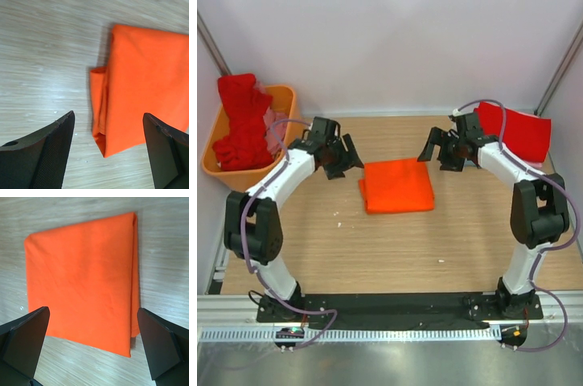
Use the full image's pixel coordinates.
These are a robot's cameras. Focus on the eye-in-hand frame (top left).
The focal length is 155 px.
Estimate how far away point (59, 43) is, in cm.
20.5
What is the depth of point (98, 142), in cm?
28.0
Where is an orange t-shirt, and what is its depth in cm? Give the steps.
Location: (156, 87)
Endpoints: (138, 144), (158, 30)
Size in pixels = √((158 − 138)² + (144 − 30)²) = 116 px
Real size ≈ 21.5 cm
Depth = focal length × real size ÷ size in pixels = 155 × 21.5 ÷ 116 = 28.7 cm
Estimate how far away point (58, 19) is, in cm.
19.3
